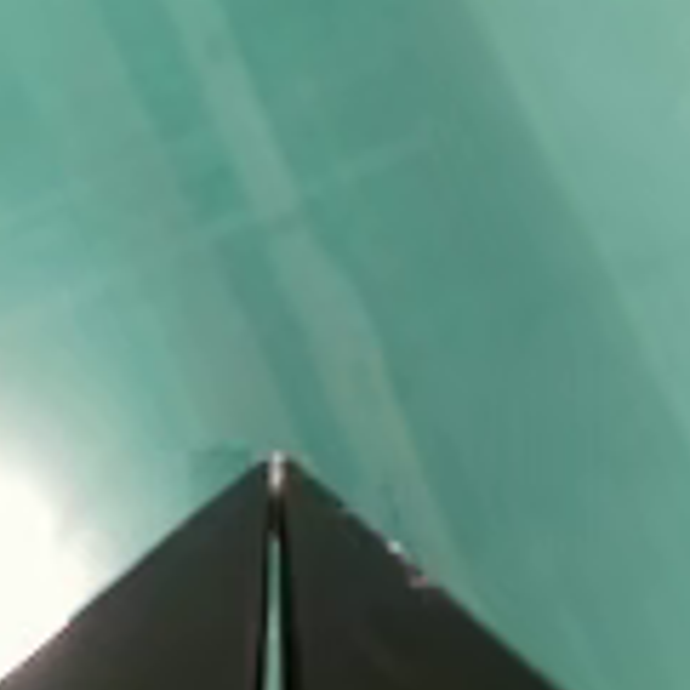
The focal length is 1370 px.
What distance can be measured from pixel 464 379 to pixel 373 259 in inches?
1.98

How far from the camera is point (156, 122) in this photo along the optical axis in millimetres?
473

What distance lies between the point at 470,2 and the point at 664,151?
8.4 cm

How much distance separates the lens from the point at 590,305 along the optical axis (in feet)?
1.489

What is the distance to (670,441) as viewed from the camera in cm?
44.7

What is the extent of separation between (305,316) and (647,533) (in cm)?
13.0

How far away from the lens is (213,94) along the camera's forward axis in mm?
475

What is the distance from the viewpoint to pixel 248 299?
459 mm

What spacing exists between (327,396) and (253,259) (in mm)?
53

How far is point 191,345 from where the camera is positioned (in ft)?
1.499

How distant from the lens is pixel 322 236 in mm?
462

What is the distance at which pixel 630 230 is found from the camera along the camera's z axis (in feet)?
1.502

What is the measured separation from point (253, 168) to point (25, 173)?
0.080 meters

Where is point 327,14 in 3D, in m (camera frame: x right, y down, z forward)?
(-0.006, -0.116, 0.478)

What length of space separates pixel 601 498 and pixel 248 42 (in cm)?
19.7

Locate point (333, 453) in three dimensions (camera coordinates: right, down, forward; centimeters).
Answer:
(-0.4, 3.5, 44.9)

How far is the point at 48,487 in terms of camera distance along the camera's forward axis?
1.481 ft

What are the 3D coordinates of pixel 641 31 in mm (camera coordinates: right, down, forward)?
(102, -108, 470)
